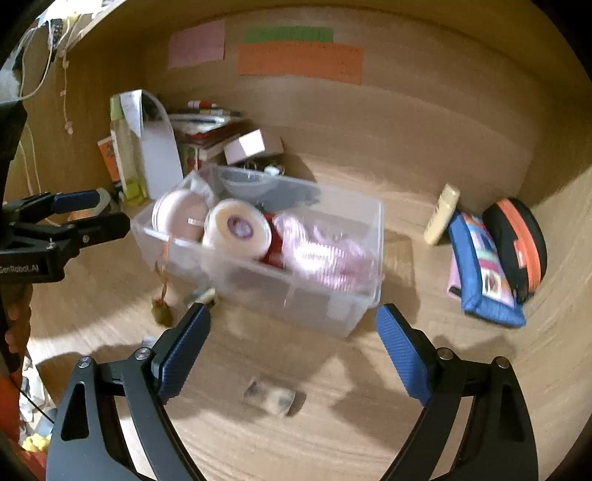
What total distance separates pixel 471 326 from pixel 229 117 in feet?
1.500

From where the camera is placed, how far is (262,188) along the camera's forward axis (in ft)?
1.033

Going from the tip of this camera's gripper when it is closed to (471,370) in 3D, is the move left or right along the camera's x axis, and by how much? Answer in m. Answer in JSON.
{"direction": "right", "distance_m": 0.065}

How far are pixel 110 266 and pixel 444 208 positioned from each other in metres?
0.493

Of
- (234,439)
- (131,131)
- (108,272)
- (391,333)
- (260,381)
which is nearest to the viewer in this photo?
(391,333)

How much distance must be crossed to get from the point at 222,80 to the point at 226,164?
16.7cm

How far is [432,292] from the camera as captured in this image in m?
0.256

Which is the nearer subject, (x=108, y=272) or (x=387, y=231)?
(x=108, y=272)

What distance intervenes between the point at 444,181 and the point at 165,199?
1.281ft

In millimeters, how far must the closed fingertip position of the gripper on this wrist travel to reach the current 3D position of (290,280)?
43

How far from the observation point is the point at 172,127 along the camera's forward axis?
27.6 cm

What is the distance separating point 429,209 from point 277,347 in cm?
32.6

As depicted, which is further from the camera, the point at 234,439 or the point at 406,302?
the point at 406,302

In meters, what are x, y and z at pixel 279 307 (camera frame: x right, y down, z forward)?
(-0.012, 0.057, 0.207)

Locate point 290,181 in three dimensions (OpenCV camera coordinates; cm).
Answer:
(-0.3, -8.5, 29.1)

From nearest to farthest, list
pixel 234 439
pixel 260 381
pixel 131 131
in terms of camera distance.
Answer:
1. pixel 234 439
2. pixel 260 381
3. pixel 131 131

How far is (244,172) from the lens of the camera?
0.304 m

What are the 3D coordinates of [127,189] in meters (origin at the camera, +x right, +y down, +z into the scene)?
(-0.306, -0.105, 0.335)

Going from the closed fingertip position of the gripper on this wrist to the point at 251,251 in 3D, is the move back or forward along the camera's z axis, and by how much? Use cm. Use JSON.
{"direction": "forward", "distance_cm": 7.4}

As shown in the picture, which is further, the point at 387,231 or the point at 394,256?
the point at 387,231

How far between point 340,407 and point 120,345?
228 mm

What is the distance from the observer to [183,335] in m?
0.079

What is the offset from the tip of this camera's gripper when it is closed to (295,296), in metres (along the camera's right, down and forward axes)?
(0.001, 0.005, 0.056)

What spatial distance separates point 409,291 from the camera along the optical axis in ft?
0.843

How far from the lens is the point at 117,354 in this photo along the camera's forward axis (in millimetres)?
165

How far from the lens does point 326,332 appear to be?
0.695 feet

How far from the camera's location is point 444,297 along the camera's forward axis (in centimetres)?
25.0
